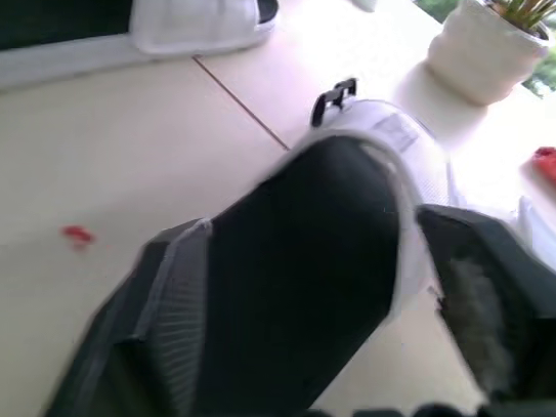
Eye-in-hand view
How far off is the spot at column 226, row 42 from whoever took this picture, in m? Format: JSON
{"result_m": 0.284}
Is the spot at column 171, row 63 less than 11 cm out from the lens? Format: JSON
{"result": false}
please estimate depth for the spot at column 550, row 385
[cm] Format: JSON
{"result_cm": 6.4}
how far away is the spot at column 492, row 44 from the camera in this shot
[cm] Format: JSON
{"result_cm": 38.2}
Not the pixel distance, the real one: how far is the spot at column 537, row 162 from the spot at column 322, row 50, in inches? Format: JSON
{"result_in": 9.4}
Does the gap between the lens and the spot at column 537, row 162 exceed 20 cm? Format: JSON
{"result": true}
